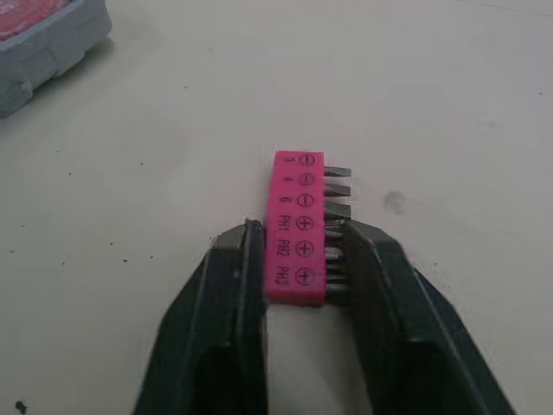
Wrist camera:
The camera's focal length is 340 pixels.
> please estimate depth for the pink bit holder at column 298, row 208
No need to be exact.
10 cm
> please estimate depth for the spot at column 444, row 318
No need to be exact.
6 cm
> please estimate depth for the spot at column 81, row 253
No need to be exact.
9 cm
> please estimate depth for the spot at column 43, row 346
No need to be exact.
8 cm
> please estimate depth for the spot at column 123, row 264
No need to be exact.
9 cm
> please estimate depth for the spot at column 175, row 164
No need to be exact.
11 cm
